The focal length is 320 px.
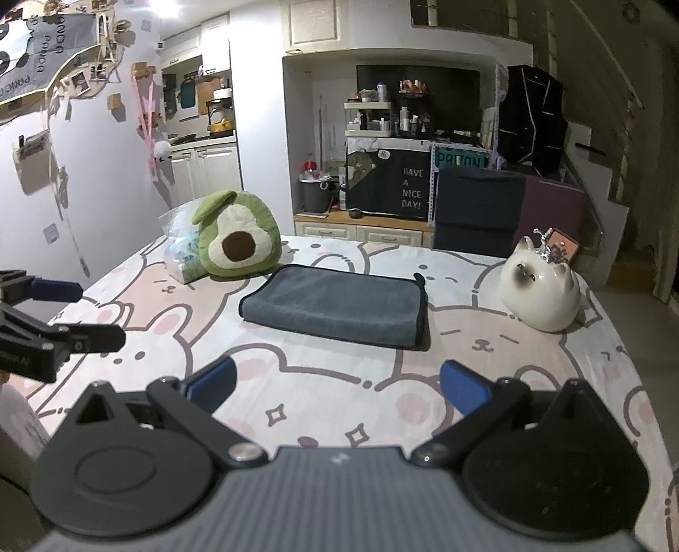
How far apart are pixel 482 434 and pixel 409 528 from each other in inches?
1.28

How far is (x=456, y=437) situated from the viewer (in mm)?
60

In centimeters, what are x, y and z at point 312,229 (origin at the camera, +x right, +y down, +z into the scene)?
(-21.2, -46.5, 246.7)

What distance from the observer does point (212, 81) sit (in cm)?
234.9

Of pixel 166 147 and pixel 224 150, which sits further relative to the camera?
pixel 224 150

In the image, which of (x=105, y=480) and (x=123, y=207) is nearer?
(x=105, y=480)

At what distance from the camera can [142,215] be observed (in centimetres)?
111.3

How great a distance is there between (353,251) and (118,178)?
3.184 ft

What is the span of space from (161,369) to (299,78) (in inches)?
94.65

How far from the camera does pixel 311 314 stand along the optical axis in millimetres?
503

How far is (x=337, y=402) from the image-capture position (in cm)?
38.3

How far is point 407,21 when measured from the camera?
142.5 cm

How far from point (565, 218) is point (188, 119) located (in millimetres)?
3444

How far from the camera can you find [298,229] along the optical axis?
250.6cm

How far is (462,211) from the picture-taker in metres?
1.237

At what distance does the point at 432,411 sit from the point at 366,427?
8.6 centimetres

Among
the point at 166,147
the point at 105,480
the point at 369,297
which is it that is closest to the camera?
the point at 105,480

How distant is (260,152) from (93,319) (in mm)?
2023

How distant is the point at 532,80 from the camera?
136.9 centimetres

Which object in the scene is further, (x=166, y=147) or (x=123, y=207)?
(x=166, y=147)

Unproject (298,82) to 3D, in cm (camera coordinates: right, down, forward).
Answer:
(-31.4, -160.6, 207.1)

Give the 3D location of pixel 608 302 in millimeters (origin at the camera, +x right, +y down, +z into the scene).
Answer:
(2011, 103, 1715)

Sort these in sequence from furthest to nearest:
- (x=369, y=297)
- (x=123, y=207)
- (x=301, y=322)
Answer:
1. (x=123, y=207)
2. (x=369, y=297)
3. (x=301, y=322)
